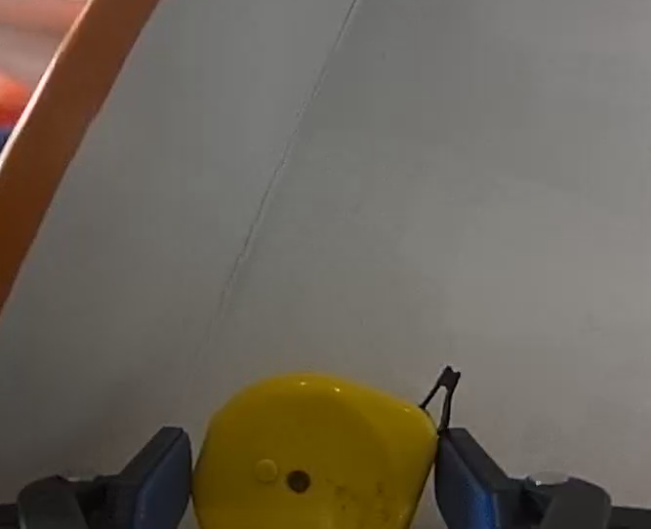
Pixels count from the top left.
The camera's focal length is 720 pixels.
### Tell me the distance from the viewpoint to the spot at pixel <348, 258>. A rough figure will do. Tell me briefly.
Close to 0.23m.

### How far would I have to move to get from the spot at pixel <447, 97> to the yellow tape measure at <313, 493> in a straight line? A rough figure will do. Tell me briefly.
Close to 0.15m.

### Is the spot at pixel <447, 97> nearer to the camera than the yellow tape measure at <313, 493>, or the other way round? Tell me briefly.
The yellow tape measure at <313, 493>, by the look of it.

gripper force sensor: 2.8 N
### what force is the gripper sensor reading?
the gripper force sensor reads 2.8 N.

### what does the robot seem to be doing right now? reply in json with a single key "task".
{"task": "gripping a yellow object"}

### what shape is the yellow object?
it's a rounded, roughly square shape with curved corners.

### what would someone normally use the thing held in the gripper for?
it looks like a tape measure, which is used for measuring lengths.

